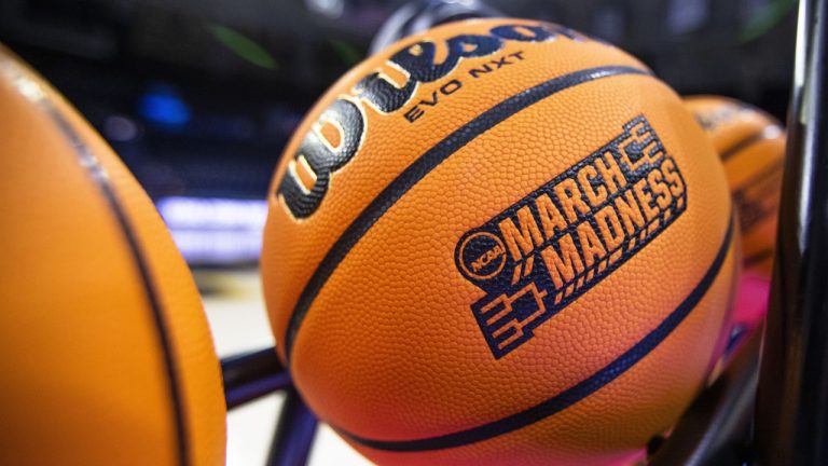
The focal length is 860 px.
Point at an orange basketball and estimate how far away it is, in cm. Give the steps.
Pixel: (747, 169)
Endpoints: (728, 98), (769, 275)
Apparent span = √((769 - 728)² + (275 - 98)²) = 182 px
Real span ≈ 20.5 cm
Distance = focal length × real span / apparent span = 860 × 20.5 / 182 = 96.9 cm
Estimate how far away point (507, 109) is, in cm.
60.9
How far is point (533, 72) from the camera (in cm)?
62.9
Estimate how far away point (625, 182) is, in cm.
59.0
